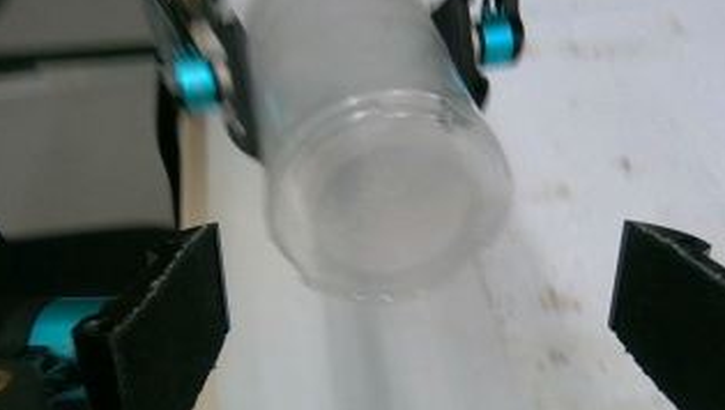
Tell me how much more distant point (90, 107) is than point (123, 330).
Options: 1131 cm | 124 cm | 259 cm | 541 cm
Answer: 124 cm
Check: point (35, 77) nearer than 66 cm to camera?
Options: Yes | No
Answer: No
Let me check the distance from point (123, 330) to point (90, 107).
Options: 310 cm | 143 cm | 211 cm
Answer: 143 cm
Which lies at the greater depth: point (528, 169) or point (408, 330)?
Options: point (408, 330) | point (528, 169)
Answer: point (528, 169)
